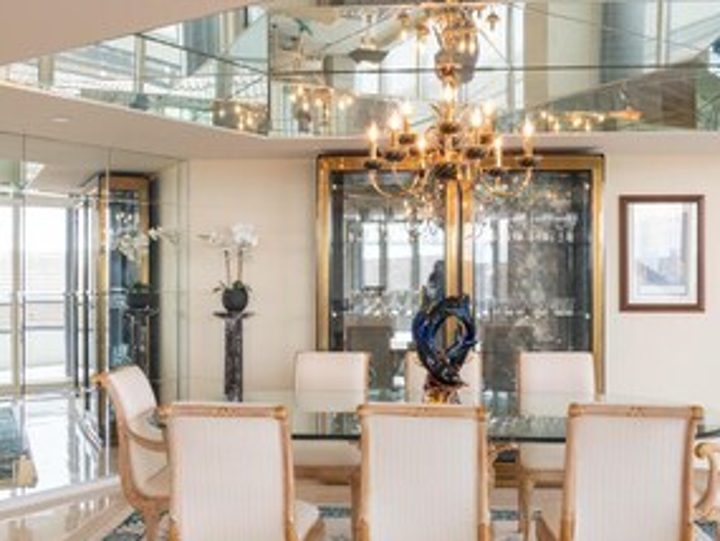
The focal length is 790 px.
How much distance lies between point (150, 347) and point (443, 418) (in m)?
3.94

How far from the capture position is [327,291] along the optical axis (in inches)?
220

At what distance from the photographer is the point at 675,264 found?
563 cm

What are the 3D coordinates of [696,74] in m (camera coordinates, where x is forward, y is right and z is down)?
(4.93, 2.14, -1.24)

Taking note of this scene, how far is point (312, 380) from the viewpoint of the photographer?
4469mm

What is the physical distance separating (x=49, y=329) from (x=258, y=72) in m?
2.18

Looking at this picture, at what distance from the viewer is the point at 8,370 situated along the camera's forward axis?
514 centimetres

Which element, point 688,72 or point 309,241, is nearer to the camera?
point 688,72

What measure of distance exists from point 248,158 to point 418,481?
3732 millimetres

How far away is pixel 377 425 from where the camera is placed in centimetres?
262

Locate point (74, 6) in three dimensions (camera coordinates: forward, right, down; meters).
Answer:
(2.72, -0.94, -0.88)

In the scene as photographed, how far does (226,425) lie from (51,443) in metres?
3.17

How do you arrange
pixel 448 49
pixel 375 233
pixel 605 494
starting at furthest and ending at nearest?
pixel 375 233 → pixel 448 49 → pixel 605 494

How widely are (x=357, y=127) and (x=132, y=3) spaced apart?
279 centimetres

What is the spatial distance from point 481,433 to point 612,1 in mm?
3079

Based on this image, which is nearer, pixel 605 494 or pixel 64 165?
pixel 605 494

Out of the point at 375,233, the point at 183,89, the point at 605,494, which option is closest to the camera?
the point at 605,494

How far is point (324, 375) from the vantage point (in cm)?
448

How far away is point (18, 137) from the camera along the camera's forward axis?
202 inches

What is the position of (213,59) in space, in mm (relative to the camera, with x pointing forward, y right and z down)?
(4978, -893, -1296)

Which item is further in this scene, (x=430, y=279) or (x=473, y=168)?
(x=430, y=279)

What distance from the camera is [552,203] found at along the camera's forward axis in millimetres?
5551

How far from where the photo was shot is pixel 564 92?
522 cm
